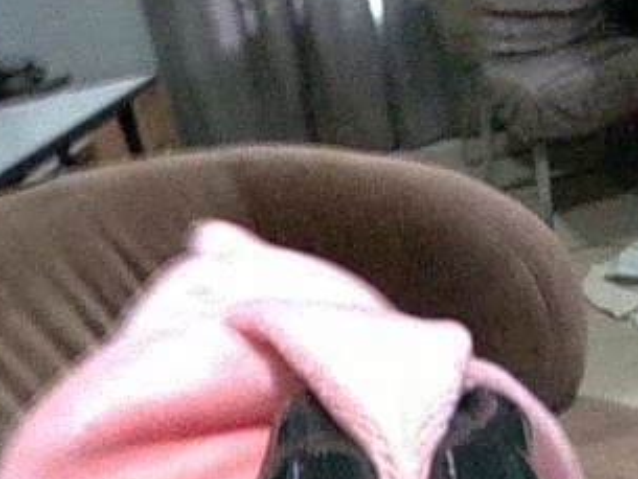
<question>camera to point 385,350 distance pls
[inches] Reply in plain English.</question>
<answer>The distance from the camera to point 385,350 is 3.7 inches.</answer>
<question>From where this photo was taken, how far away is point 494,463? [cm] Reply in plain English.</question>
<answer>Point 494,463 lies at roughly 7.4 centimetres from the camera.</answer>
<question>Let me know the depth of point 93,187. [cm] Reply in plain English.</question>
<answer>The range from the camera to point 93,187 is 87.3 centimetres.</answer>
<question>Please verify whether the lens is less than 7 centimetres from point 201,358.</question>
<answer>no</answer>
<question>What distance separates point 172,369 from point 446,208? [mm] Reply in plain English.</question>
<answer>A string stretched from point 172,369 to point 446,208 would measure 757 millimetres.</answer>
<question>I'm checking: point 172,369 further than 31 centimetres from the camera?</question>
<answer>no</answer>
